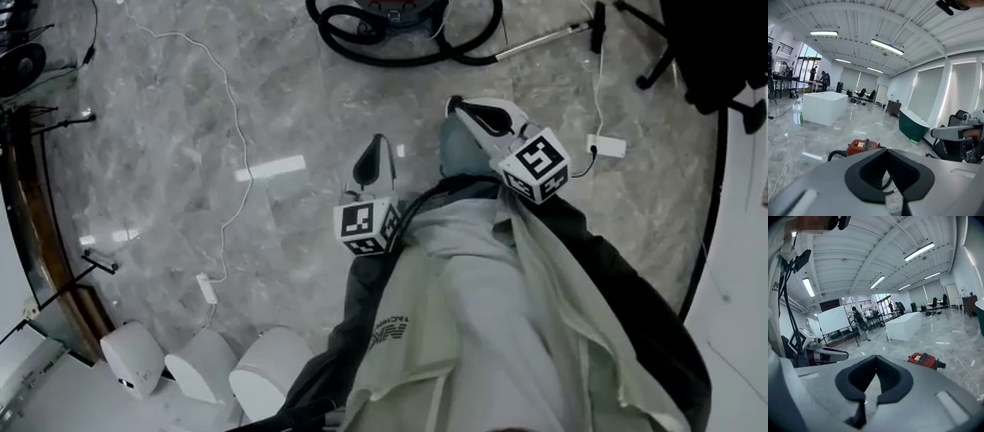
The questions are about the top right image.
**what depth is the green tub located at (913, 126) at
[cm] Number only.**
173.3

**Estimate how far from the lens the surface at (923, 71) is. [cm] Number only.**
270.2

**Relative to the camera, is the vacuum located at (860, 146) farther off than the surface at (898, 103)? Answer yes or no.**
no

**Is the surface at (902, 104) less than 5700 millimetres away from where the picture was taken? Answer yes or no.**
yes

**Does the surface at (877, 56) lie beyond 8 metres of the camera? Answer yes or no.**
no

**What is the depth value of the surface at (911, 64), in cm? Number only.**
319.1

